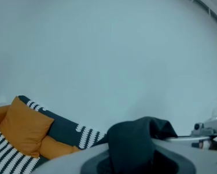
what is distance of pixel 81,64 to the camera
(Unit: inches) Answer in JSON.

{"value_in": 31.7}

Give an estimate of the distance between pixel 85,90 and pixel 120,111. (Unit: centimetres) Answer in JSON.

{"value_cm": 36.3}

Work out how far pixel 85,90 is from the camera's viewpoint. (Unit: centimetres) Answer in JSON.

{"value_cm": 79.8}

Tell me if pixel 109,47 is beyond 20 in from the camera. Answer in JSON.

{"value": true}

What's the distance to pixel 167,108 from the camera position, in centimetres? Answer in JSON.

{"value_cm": 70.8}

